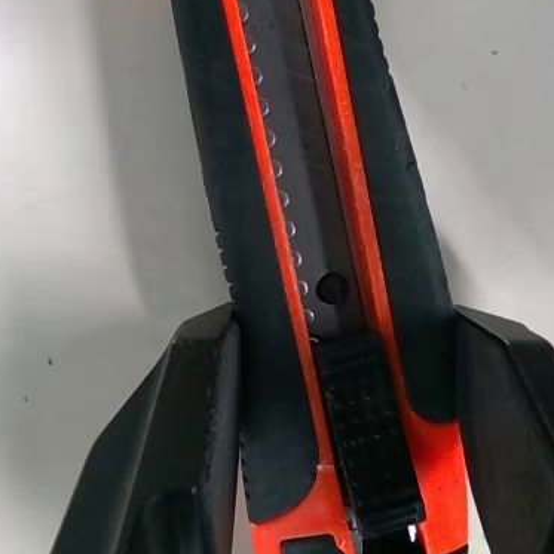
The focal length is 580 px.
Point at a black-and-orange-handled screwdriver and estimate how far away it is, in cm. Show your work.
Location: (352, 456)
Opposite edges: (231, 291), (441, 260)
Apparent span = sqrt((441 - 231)**2 + (291 - 260)**2) = 212 px
True span ~ 3.5 cm
Depth = focal length * true span / apparent span = 580 * 3.5 / 212 = 9.6 cm
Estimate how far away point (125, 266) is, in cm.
9.5
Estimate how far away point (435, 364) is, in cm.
9.4
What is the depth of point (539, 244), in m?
0.101
